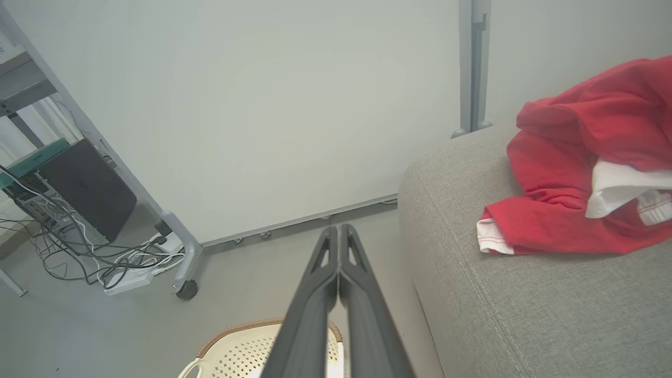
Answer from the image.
what is distance of the surface at [455, 321] to the camera 281 mm.
Tell me the distance between the camera and the surface at [583, 149]. 228 mm.
Farther one, the surface at [538, 17] or the surface at [466, 260]? The surface at [538, 17].
